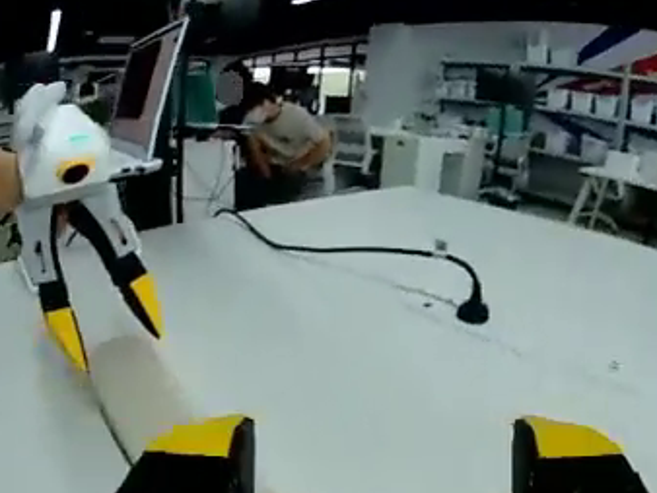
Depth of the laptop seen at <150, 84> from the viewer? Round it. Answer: about 66 centimetres
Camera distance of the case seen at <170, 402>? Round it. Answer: about 29 centimetres
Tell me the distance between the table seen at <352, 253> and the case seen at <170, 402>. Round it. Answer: about 39 centimetres
